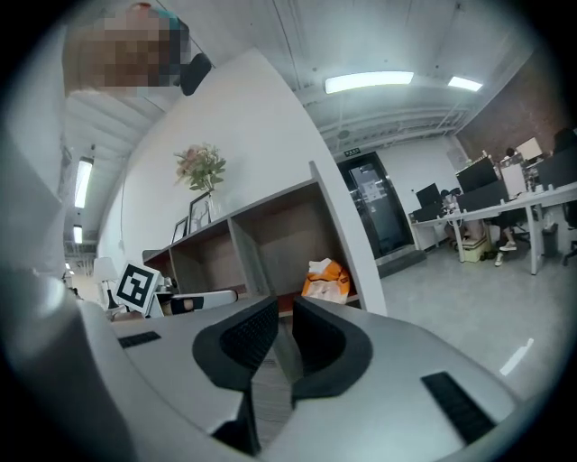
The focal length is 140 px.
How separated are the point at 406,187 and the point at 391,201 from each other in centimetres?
54.4

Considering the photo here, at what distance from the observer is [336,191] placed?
0.416 m

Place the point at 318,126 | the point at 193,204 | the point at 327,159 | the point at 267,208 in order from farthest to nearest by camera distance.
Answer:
the point at 318,126 > the point at 193,204 > the point at 327,159 > the point at 267,208

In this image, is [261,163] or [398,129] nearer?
[261,163]

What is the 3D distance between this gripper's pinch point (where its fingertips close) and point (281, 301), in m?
0.318

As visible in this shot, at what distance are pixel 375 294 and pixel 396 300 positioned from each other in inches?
85.58

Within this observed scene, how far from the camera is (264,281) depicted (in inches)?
16.20

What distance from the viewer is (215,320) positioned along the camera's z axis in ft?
0.201

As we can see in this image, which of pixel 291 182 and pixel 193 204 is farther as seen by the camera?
pixel 193 204

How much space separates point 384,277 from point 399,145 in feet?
10.759

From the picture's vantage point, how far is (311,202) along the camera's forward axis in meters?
0.429

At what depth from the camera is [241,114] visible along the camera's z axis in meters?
0.550

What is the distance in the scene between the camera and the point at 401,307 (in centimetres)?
150.4

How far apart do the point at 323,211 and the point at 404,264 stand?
3.178 m

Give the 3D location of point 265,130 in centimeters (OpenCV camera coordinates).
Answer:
(-9.4, -42.3, 50.3)

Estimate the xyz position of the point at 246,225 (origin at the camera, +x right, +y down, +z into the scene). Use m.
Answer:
(-0.133, -0.015, 0.430)

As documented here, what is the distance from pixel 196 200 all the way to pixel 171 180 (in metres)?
0.333

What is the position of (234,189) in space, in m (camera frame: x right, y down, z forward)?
(-0.211, -0.163, 0.514)

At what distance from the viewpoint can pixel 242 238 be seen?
15.10 inches

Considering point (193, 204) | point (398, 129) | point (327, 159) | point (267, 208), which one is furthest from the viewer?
point (398, 129)

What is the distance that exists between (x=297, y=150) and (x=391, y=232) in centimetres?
323.5

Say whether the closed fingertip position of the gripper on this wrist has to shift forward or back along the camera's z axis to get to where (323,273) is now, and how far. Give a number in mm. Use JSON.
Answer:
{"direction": "forward", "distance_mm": 168}

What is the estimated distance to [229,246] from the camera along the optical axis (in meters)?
0.495

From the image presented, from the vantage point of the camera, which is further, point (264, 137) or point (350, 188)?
point (350, 188)

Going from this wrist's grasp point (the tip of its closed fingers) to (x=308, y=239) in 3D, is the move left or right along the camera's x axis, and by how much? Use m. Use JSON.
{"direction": "right", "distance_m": 0.073}

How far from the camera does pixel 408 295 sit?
160.9cm

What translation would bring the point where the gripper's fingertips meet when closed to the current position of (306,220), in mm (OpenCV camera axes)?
(68, -82, 324)
